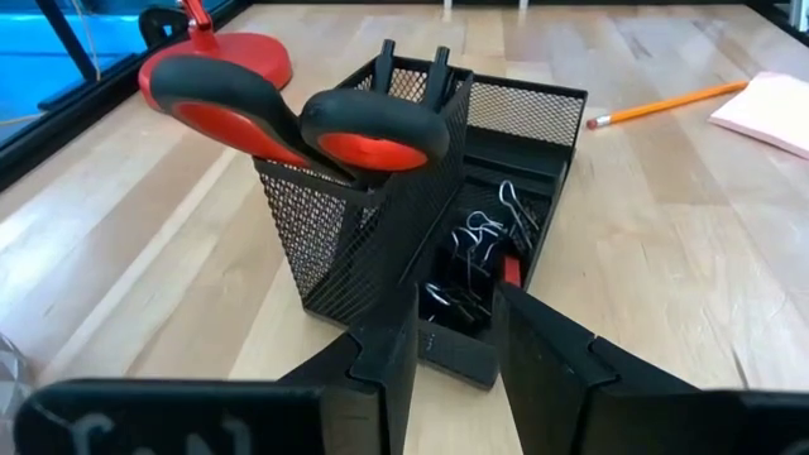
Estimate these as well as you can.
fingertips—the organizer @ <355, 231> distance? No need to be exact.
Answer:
6 cm
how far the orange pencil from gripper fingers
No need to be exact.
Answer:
31 cm
